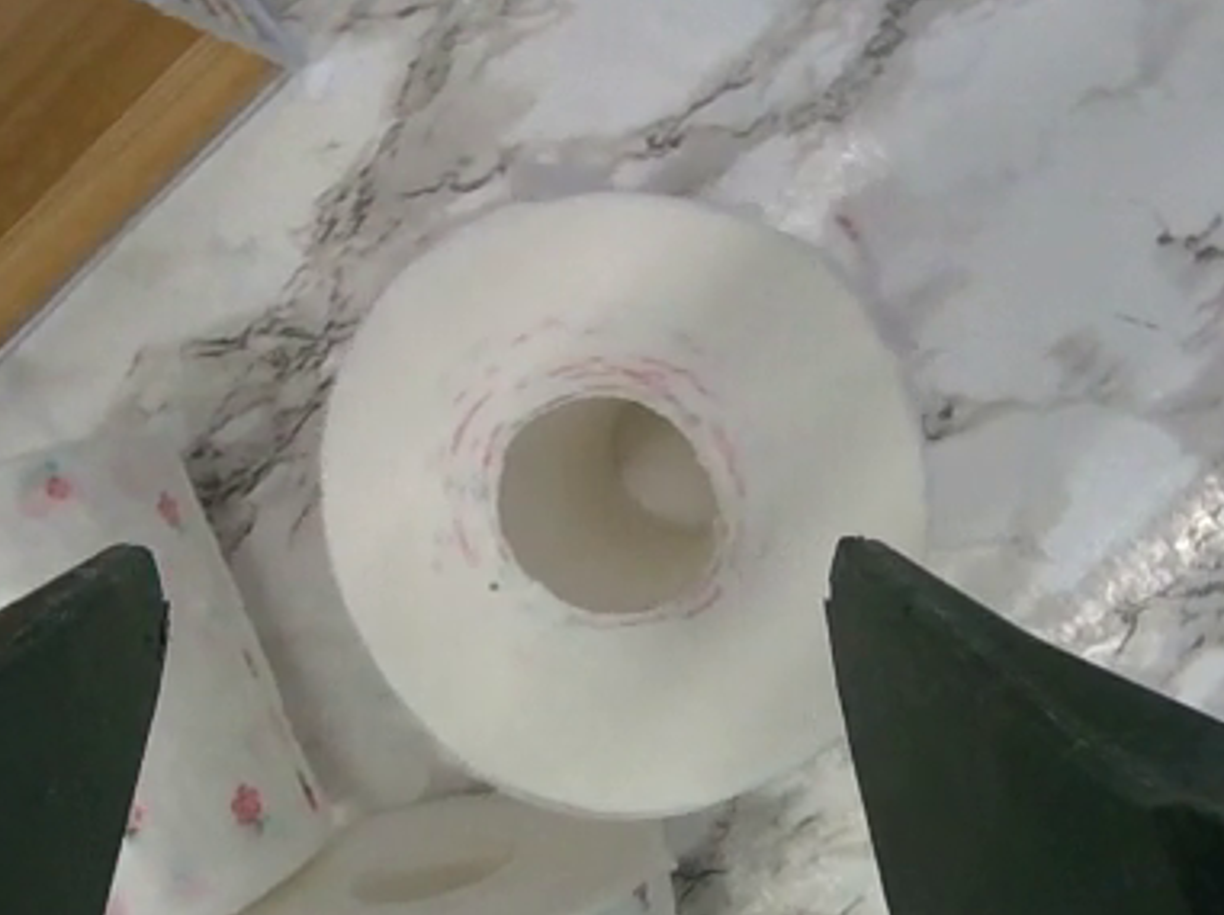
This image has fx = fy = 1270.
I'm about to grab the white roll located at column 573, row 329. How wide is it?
10.6 centimetres
